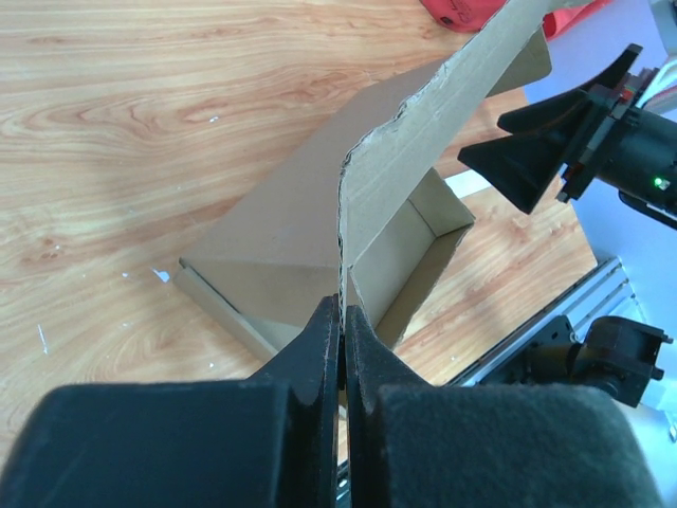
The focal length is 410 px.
additional distance the surface at [324, 334] beyond the surface at [413, 469]: 0.08 metres
depth at the surface at [236, 285]: 0.28 metres
less depth (the surface at [126, 142] vs the surface at [162, 484]): The surface at [162, 484]
depth to the surface at [330, 108]: 0.47 metres
